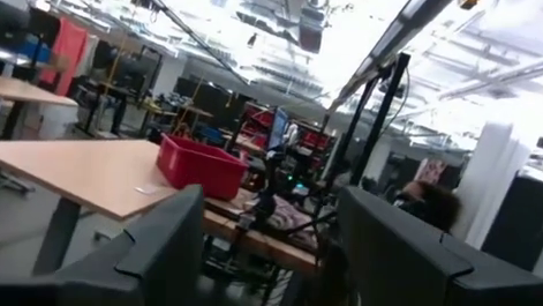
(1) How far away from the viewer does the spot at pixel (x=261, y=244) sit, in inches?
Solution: 69.2 in from the camera.
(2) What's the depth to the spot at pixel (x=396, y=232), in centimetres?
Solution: Roughly 7.8 cm.
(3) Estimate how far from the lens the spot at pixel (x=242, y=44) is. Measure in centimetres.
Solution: Roughly 559.1 cm.
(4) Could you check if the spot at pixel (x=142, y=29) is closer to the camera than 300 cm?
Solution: no
